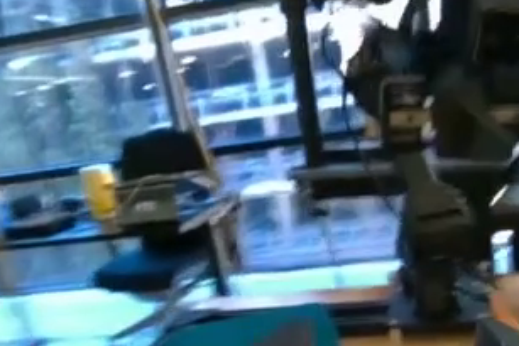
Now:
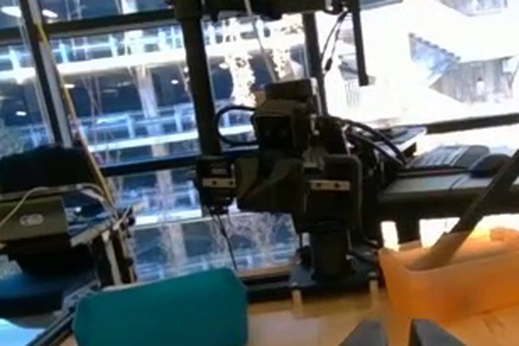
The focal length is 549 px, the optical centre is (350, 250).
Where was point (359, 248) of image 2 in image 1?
[466, 279]
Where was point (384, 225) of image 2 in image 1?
[495, 237]
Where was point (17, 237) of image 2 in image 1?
[133, 221]
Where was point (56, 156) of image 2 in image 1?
[168, 140]
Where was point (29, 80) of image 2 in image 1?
[152, 59]
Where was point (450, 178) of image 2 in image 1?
out of view
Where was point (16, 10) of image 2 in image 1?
out of view
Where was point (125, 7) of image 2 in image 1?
out of view
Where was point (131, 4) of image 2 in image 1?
out of view
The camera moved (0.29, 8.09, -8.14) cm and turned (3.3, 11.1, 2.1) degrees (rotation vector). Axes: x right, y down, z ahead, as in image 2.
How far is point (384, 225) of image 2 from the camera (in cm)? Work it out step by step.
In image 1: (495, 237)
Lens distortion: small
Without the rotation = (495, 237) rotated by (-3.3, -11.1, -2.1) degrees = (385, 265)
Disparity in y = 265 - 225 = 40 px
Pixels from centre = 265 - 250 = 15 px
Depth = (focal length · move down - pixels from centre · move ahead) / disparity = (549 · 8.09 - 15 · (-8.14)) / 40 = (4441.41 - (-122.1)) / 40 = 4563.51 / 40 = 114.1 cm
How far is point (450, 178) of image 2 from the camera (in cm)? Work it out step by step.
In image 1: out of view, so can't triangulate
Depth ≈ 115.4 cm
